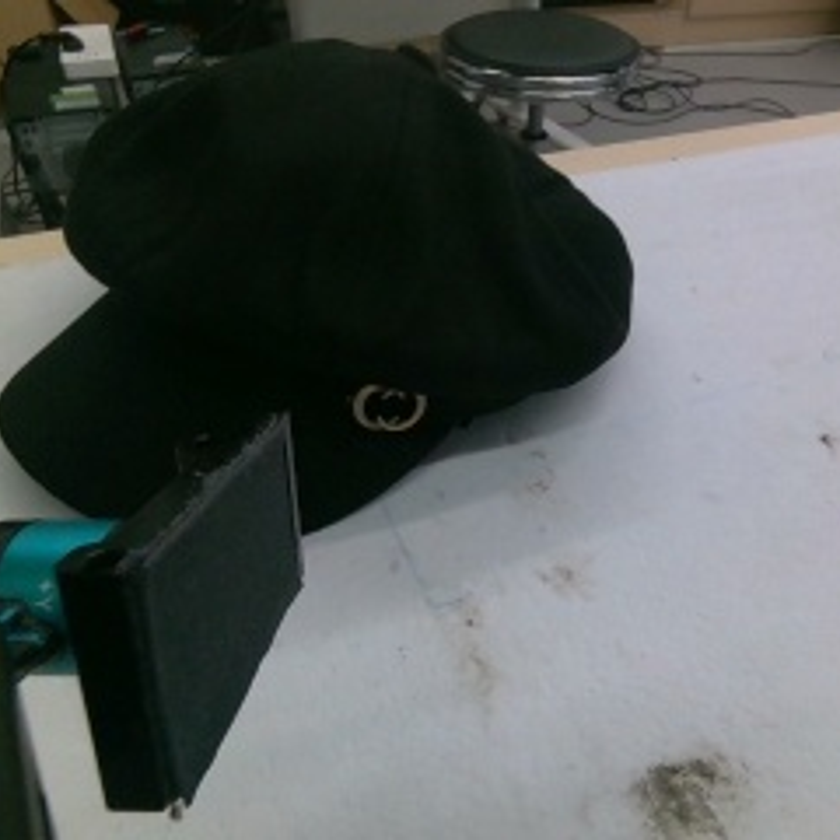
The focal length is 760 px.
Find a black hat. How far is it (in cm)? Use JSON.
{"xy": [362, 271], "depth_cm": 23.7}
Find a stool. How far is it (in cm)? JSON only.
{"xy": [533, 57], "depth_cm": 111.1}
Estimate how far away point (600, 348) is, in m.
0.27
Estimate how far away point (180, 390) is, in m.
0.26
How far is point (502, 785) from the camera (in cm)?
19.7
